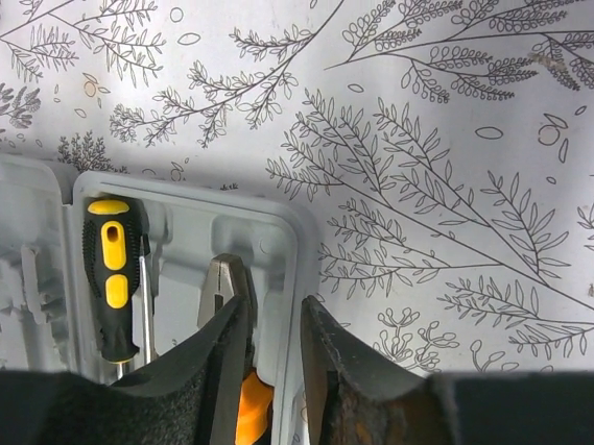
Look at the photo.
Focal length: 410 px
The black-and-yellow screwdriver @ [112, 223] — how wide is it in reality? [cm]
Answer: 2.2
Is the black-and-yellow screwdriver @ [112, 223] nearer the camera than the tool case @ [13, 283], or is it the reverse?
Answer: black-and-yellow screwdriver
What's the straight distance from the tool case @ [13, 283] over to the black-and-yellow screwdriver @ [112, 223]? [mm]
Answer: 111
